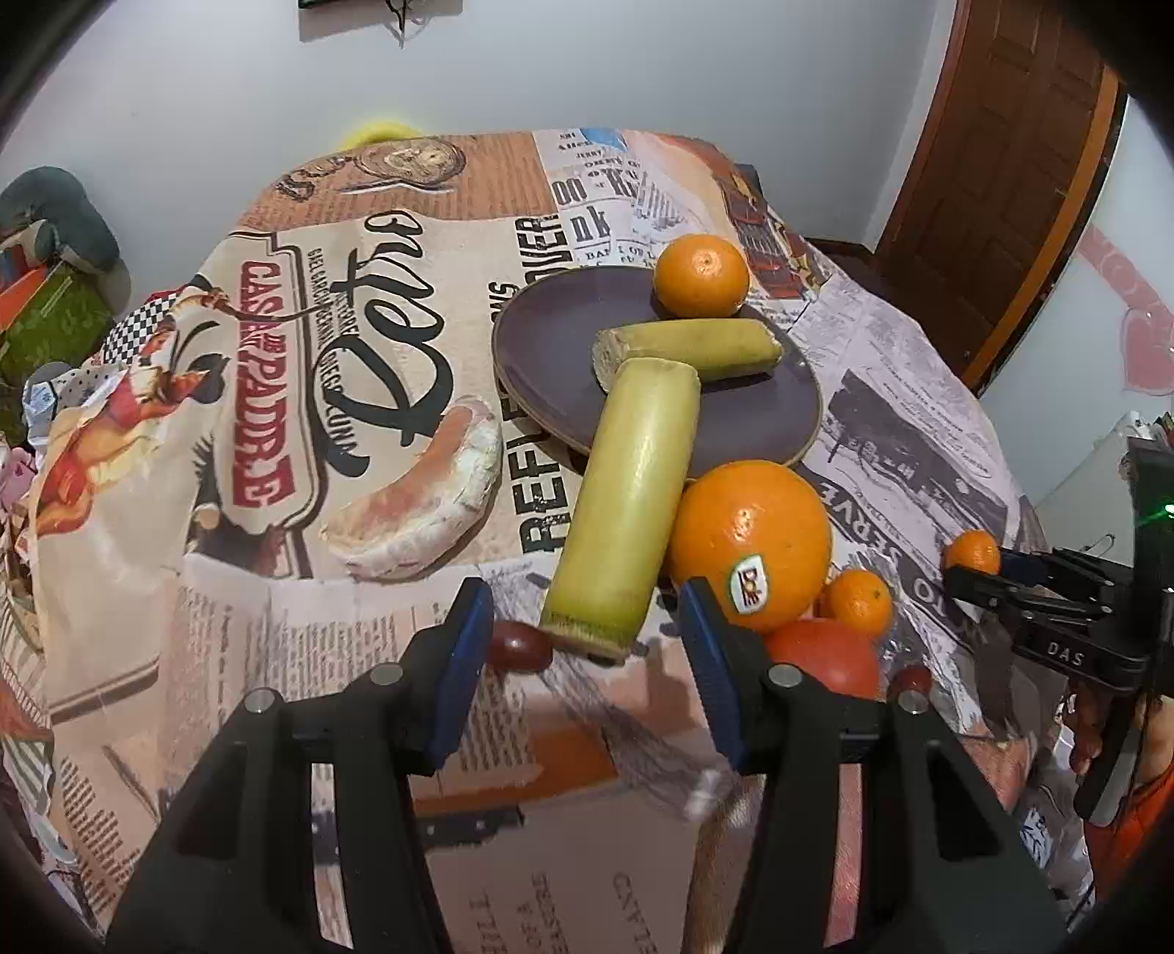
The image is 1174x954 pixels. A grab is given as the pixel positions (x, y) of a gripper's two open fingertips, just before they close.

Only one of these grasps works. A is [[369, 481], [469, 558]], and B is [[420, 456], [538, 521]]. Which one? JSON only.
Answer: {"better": "A", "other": "slips"}

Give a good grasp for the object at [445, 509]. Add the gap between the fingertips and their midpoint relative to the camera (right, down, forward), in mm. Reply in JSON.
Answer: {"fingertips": [[363, 471], [485, 569]], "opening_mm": 77, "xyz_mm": [-73, 19, 184]}

